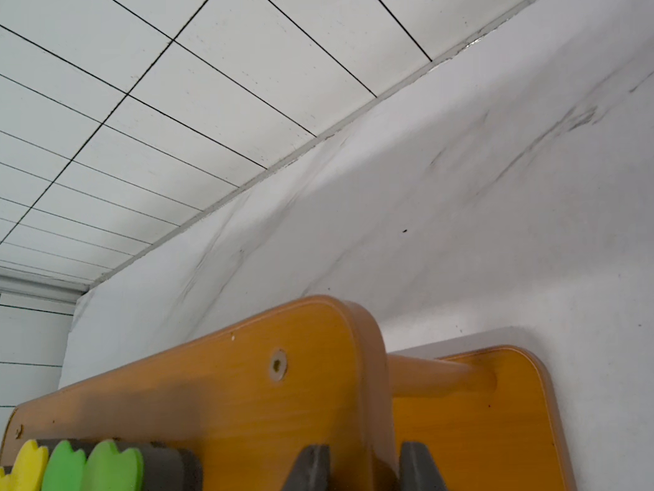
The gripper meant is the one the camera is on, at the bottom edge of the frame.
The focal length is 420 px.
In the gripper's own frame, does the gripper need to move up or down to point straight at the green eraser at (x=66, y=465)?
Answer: down
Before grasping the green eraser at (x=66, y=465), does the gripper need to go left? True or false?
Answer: true
